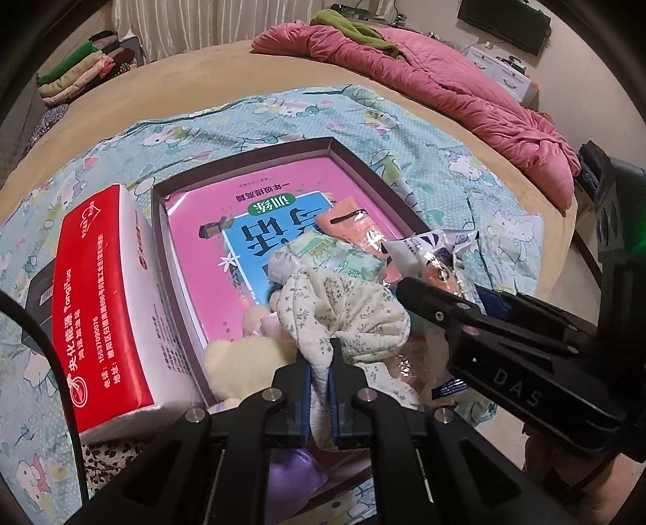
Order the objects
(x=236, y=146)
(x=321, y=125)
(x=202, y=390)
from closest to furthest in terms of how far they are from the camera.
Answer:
(x=202, y=390) < (x=236, y=146) < (x=321, y=125)

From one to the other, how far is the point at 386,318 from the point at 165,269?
0.17 m

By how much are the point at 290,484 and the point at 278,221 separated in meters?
0.21

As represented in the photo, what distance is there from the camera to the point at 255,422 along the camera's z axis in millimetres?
65

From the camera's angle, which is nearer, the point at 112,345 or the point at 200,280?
the point at 112,345

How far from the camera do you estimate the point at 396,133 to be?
36.0 centimetres

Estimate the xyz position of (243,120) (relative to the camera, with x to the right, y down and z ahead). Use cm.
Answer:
(-13.1, -27.4, 34.1)

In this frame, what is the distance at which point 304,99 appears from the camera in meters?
0.41

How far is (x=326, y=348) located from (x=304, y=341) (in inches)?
0.40

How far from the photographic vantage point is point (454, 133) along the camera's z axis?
43.4 centimetres

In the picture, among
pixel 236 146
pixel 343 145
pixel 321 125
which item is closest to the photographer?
pixel 343 145

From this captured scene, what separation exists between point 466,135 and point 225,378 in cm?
66.3

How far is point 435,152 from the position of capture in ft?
1.09

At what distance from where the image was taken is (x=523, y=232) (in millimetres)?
269

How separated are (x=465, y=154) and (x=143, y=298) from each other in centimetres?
51.4

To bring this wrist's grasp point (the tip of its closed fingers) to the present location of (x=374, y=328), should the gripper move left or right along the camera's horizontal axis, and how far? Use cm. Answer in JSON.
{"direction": "right", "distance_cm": 2.8}

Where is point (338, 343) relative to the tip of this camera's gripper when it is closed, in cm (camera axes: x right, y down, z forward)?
(0.8, -0.7, -2.1)

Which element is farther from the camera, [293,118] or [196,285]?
[293,118]

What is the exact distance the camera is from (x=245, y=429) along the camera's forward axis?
0.202ft

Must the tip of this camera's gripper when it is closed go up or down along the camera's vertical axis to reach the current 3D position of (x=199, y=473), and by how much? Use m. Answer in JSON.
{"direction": "down", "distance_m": 0.017}

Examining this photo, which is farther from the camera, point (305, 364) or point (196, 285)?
point (196, 285)

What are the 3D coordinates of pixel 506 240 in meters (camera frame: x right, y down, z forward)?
(0.253, -0.058, 0.265)

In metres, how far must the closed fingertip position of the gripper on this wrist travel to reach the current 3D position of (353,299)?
0.03

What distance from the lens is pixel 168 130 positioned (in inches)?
12.34

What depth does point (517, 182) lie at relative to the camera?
0.38 m

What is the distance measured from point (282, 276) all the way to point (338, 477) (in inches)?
5.62

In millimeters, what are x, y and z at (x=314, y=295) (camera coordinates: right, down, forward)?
(-3, 6, 122)
